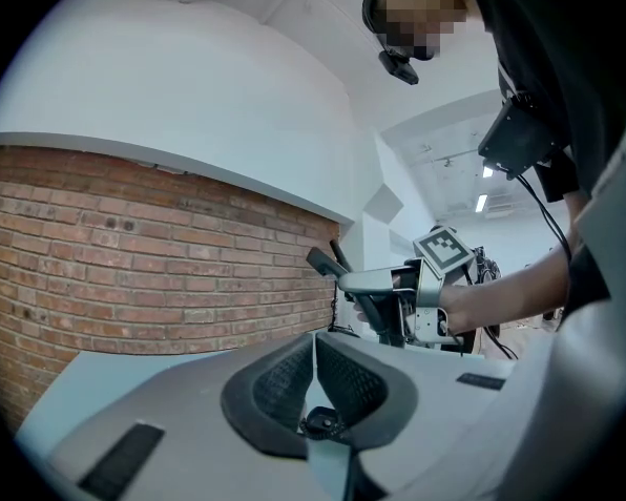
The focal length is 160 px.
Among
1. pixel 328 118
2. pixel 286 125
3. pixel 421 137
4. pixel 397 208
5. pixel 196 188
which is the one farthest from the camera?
pixel 421 137

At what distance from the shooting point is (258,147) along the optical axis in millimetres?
564

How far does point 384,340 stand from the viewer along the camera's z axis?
0.222 m

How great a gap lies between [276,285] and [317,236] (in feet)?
1.253

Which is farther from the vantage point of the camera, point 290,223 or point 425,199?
point 425,199

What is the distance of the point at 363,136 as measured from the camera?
1011mm

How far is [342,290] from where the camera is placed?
0.222 m

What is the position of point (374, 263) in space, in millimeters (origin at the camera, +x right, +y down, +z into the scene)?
(405, 83, 1002)

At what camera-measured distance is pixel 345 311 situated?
950mm

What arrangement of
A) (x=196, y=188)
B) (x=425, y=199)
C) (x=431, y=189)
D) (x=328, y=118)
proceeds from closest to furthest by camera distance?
(x=196, y=188) < (x=328, y=118) < (x=431, y=189) < (x=425, y=199)

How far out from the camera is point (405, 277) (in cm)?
19.1

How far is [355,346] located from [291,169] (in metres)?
0.734

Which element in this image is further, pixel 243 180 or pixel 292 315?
pixel 292 315

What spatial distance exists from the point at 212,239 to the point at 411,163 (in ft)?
11.590

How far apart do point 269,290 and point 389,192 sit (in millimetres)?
925

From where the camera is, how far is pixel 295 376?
80 millimetres

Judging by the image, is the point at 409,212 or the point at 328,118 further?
the point at 409,212

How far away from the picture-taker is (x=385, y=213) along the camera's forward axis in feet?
3.625

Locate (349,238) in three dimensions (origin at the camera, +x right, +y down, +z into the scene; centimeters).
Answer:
(23.6, -7.6, 101.5)

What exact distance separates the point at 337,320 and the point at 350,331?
0.156m

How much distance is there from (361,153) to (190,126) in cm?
102.0

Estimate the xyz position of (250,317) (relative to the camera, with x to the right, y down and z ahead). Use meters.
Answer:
(-0.267, 0.287, 0.621)

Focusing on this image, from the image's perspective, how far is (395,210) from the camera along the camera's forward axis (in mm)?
1137
